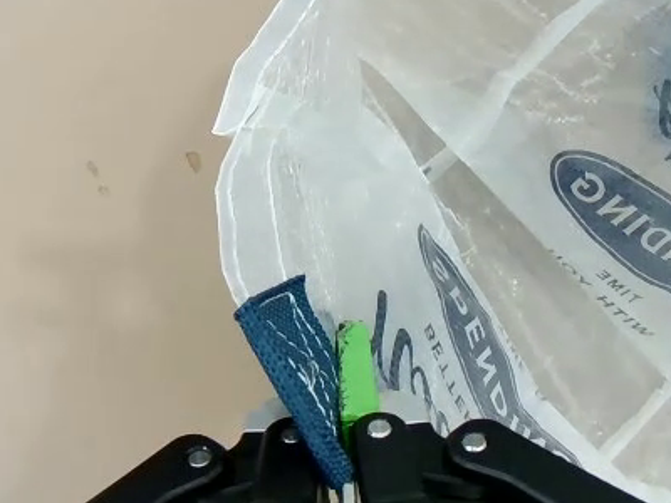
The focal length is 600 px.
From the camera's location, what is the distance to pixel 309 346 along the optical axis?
0.123 m

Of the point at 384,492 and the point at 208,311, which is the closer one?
the point at 384,492

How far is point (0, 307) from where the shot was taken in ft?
1.052

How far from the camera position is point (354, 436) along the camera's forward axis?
4.33 inches

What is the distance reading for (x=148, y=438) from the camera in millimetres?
328

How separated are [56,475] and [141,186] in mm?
179

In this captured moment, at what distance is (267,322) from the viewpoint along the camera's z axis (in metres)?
0.120

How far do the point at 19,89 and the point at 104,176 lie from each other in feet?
0.266

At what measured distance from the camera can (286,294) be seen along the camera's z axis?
126mm

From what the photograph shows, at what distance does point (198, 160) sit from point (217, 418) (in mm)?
148

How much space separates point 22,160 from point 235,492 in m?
0.296

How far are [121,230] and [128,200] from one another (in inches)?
0.70

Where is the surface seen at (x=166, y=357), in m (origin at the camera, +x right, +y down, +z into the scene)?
(-0.096, 0.061, 0.332)

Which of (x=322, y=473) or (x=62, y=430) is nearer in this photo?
(x=322, y=473)

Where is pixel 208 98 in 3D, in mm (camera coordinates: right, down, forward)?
(-75, -89, 343)

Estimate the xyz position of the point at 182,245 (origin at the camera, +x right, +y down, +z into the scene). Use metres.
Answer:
(-0.087, -0.003, 0.337)

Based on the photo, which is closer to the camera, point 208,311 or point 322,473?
point 322,473

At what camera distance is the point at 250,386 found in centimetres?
33.8

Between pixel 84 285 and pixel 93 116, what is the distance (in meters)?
0.099

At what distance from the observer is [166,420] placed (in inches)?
13.01

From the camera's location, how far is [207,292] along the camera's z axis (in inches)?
13.28
